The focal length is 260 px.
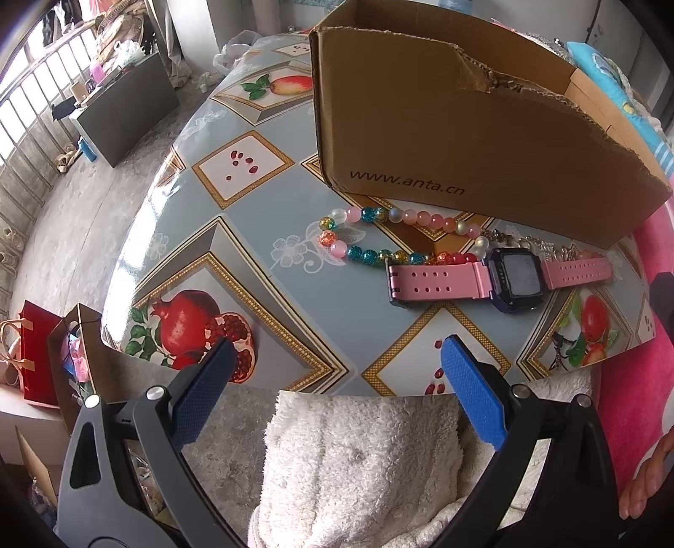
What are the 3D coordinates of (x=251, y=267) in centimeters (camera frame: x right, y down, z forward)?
(-5.4, -0.1, 15.3)

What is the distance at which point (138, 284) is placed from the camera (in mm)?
147

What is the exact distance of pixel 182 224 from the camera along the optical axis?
166 millimetres

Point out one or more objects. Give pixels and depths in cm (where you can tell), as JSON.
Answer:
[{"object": "beaded bracelet", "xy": [370, 235]}, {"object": "pink watch", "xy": [501, 276], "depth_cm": 13.5}]

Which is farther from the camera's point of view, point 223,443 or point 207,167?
point 223,443

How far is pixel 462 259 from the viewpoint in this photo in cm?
14.7

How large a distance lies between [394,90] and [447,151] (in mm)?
48

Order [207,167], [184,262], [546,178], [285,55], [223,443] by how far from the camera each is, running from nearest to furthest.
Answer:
[546,178], [184,262], [207,167], [285,55], [223,443]

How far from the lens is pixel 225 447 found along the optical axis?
1.604ft

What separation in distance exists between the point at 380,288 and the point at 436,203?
7.5 cm

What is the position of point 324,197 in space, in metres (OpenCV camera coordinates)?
(-0.010, -0.049, 0.175)

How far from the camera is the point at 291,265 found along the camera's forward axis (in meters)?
0.154

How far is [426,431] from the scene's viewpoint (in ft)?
0.439

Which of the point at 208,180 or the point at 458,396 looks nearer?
the point at 458,396

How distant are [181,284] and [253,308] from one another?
0.056 metres

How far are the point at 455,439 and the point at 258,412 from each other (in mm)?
531

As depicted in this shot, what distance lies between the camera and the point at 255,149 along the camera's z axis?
0.643 feet

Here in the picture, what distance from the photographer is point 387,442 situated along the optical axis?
129 millimetres
